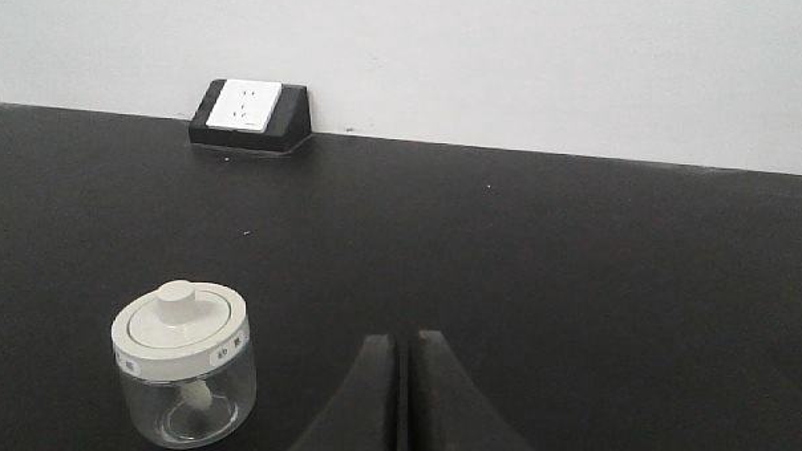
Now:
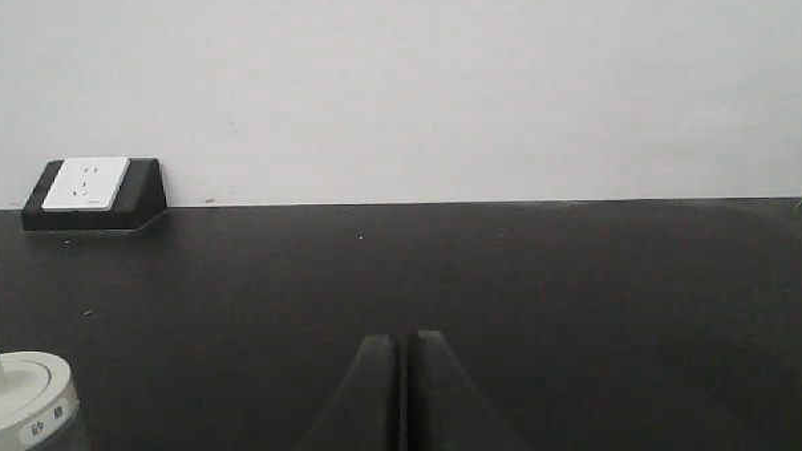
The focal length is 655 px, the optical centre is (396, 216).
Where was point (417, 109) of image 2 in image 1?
[560, 59]
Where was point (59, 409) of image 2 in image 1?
[237, 339]
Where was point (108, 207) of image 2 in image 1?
[262, 130]
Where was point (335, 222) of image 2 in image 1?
[464, 165]
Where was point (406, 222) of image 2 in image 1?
[534, 173]
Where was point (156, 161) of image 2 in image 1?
[305, 89]
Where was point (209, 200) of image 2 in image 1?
[349, 129]
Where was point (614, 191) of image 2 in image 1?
[759, 162]
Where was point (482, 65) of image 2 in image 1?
[636, 20]
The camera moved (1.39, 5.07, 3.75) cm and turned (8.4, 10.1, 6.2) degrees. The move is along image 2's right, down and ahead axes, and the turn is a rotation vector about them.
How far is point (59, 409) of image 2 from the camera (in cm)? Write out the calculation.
In image 1: (237, 339)
Lens distortion: small
Corrected for the turn = (237, 339) rotated by (-8.4, -10.1, -6.2) degrees = (120, 478)
Shift in y = 478 - 409 = 69 px
Pixels from centre = 478 - 216 = 262 px
Depth = (focal length * move down - pixels from centre * move ahead) / shift = (655 * 5.07 - 262 * 3.75) / 69 = (3320.85 - 982.5) / 69 = 2338.35 / 69 = 33.9 cm
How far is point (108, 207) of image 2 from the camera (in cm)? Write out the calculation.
In image 1: (262, 130)
Lens distortion: small
Corrected for the turn = (262, 130) rotated by (-8.4, -10.1, -6.2) degrees = (133, 247)
Shift in y = 247 - 207 = 40 px
Pixels from centre = 247 - 216 = 31 px
Depth = (focal length * move down - pixels from centre * move ahead) / shift = (655 * 5.07 - 31 * 3.75) / 40 = (3320.85 - 116.25) / 40 = 3204.6 / 40 = 80.1 cm
